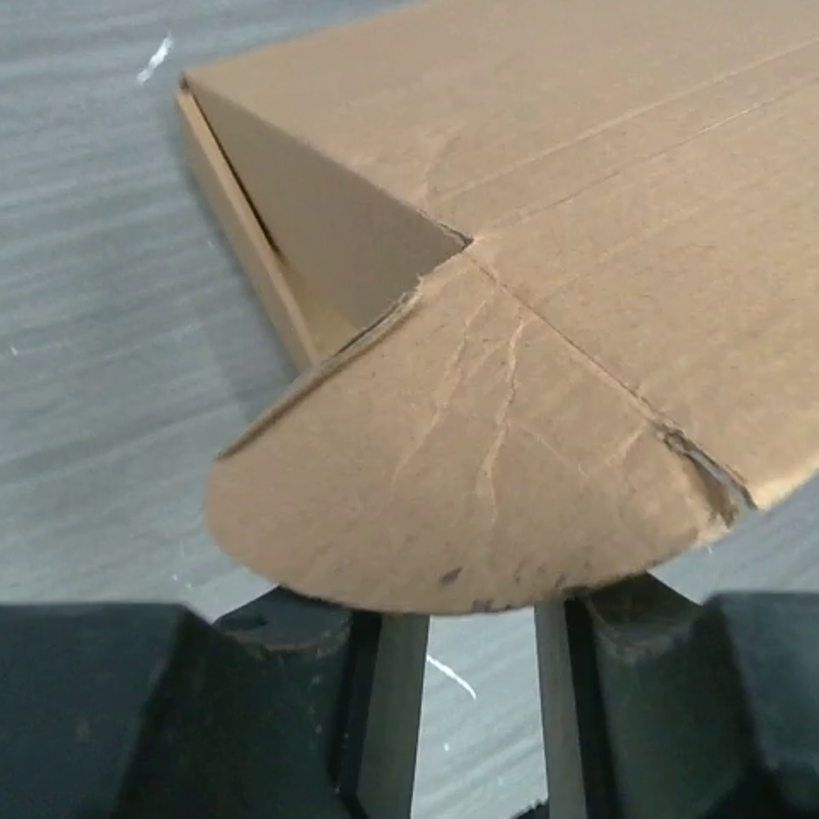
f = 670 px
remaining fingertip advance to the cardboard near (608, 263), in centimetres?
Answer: 1.2
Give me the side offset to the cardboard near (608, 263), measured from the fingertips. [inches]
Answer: 0.9 to the right
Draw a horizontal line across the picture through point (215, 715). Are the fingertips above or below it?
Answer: above
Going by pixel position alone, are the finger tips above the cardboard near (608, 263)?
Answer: no
